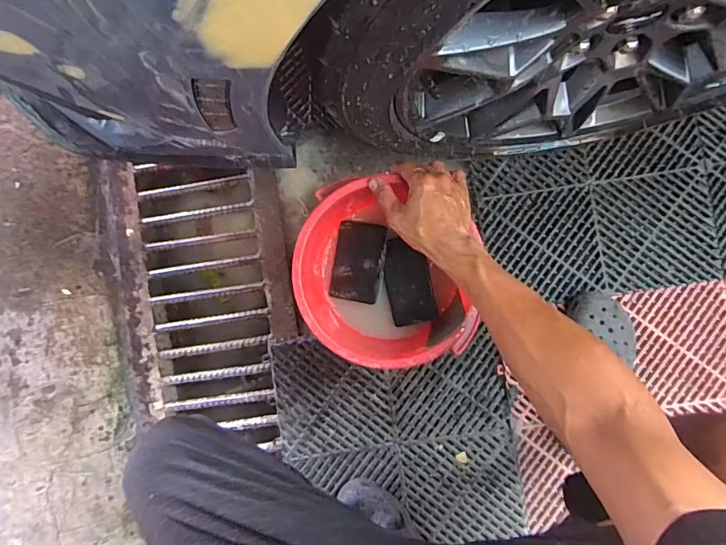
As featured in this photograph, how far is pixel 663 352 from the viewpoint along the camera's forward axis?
77.6cm

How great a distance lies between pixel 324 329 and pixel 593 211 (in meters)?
0.522

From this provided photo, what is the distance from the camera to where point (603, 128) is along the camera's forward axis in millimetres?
685

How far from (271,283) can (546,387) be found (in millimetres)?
550

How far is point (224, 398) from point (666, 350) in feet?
2.628

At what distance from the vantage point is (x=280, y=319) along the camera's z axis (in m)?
0.825

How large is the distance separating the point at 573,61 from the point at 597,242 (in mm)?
375

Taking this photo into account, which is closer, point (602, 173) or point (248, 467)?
point (248, 467)

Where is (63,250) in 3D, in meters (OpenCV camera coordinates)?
(-0.558, -0.044, 0.861)

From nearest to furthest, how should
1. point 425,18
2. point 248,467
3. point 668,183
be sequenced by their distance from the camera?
point 425,18
point 248,467
point 668,183

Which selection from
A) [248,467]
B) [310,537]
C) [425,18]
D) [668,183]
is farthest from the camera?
[668,183]

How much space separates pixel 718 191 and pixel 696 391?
35.2 cm

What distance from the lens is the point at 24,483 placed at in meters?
0.870

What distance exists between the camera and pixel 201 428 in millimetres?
602

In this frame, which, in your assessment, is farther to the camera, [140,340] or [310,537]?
[140,340]

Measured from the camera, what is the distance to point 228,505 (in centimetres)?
52.4

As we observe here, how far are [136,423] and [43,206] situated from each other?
17.29 inches

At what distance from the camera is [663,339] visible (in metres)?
0.774

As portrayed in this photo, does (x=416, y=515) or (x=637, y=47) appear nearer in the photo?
(x=637, y=47)

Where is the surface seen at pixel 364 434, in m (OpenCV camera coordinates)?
(0.005, 0.287, 0.817)

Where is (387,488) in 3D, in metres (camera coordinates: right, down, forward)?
(0.045, 0.378, 0.811)

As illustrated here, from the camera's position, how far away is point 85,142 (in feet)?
2.049

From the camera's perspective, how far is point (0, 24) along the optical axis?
27.0cm
